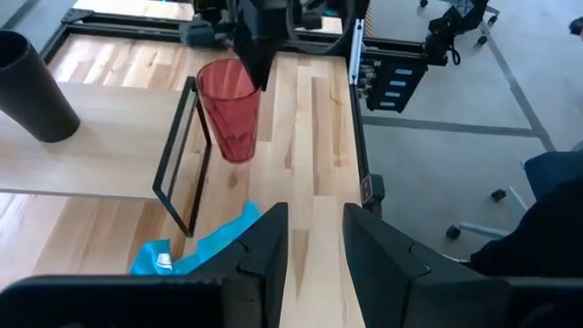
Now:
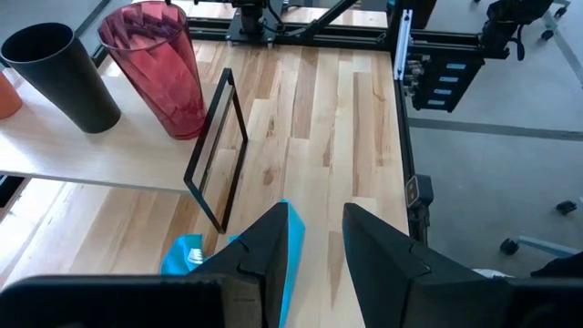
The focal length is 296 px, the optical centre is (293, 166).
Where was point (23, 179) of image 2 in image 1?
out of view
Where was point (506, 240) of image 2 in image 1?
[451, 227]
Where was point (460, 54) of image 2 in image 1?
[407, 61]
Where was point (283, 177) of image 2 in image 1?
[247, 179]
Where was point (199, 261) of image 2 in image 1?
[168, 265]
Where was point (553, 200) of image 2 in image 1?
[488, 189]
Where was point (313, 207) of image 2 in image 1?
hidden
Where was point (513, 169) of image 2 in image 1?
[455, 163]
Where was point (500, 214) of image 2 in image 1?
[445, 203]
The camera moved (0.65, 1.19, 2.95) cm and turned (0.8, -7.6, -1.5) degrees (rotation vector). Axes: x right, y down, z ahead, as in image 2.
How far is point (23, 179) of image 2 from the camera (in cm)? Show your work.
Match in image 1: out of view, so can't triangulate
Depth by eye ≈ 54.8 cm
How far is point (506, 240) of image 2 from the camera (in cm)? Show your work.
Match in image 1: (451, 227)
Lens distortion: small
With the camera's turn undone = (451, 227) rotated by (-0.8, 7.6, 1.5) degrees = (504, 242)
Shift in x = 504 - 506 = -2 px, too small to triangulate
Depth by eye ≈ 134.2 cm
